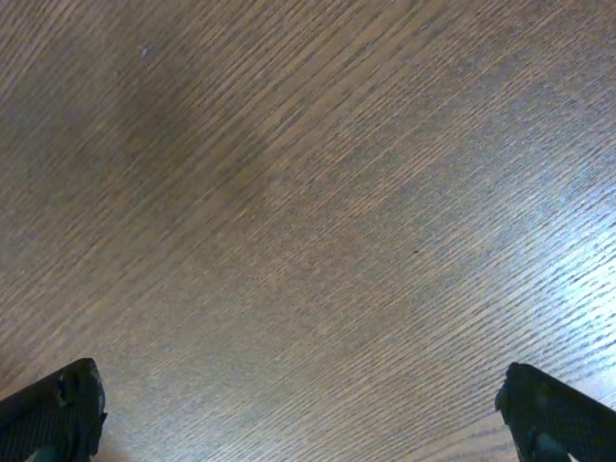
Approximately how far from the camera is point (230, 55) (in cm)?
16.7

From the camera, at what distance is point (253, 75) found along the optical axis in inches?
6.60

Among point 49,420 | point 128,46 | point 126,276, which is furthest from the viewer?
point 126,276

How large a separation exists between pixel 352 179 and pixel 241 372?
0.355ft

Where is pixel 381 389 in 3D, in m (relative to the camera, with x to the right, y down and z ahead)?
(0.035, 0.076, 0.200)

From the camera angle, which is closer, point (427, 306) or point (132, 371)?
point (427, 306)

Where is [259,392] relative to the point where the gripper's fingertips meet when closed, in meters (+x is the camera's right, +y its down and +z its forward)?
(-0.022, 0.045, 0.110)

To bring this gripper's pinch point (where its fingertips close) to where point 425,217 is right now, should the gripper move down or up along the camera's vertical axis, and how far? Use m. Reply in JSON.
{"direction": "up", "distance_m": 0.040}

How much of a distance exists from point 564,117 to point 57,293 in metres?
0.238

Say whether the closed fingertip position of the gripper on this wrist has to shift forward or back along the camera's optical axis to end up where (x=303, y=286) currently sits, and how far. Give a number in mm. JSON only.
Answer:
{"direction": "forward", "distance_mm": 94}

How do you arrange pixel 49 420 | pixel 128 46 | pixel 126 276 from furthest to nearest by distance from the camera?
1. pixel 126 276
2. pixel 128 46
3. pixel 49 420

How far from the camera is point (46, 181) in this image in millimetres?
186

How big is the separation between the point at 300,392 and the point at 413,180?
114mm

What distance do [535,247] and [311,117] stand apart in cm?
10.9

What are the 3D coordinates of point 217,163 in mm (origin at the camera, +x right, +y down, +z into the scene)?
(-39, -29, 178)

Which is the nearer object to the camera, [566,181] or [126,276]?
[566,181]

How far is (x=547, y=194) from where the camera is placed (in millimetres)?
171

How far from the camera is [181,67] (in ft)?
0.554

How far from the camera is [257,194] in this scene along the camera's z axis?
18.0 cm

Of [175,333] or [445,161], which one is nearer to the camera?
[445,161]

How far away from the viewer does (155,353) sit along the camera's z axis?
0.204 metres

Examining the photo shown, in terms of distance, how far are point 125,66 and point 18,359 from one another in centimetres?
16.0

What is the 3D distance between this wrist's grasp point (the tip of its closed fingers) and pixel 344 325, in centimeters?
10.0

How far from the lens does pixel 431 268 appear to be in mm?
183

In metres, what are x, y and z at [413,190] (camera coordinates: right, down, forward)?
(0.044, -0.017, 0.175)

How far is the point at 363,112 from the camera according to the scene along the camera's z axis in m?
0.168

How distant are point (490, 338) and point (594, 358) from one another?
4.7cm
